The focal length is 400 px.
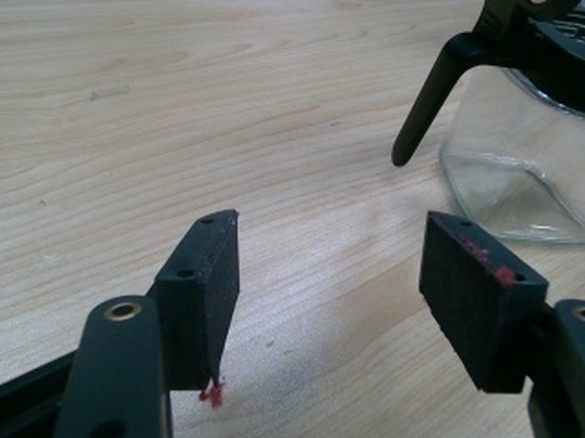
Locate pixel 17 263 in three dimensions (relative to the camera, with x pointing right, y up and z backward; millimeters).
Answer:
(-98, -16, -141)

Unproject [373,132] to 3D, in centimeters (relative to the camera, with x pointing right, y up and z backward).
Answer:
(4.8, 5.1, -23.4)

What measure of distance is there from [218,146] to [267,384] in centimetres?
12.4

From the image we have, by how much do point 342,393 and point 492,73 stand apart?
5.53 inches

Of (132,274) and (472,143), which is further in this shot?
(472,143)

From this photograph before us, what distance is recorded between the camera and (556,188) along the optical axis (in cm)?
16.5

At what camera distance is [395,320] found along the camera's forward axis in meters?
0.145

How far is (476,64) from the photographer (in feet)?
0.474

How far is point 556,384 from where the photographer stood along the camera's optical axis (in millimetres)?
61

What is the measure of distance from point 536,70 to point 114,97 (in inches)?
8.13

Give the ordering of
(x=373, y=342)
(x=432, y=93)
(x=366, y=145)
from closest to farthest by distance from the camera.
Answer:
(x=373, y=342) < (x=432, y=93) < (x=366, y=145)

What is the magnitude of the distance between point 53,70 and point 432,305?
0.827 feet

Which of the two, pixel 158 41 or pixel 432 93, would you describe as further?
pixel 158 41

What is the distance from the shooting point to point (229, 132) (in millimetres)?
215

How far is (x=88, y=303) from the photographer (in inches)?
5.26

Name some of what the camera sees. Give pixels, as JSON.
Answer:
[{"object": "square glass jar", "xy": [563, 165]}]

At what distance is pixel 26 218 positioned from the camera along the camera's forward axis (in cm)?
15.6

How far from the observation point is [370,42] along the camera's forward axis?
333 mm
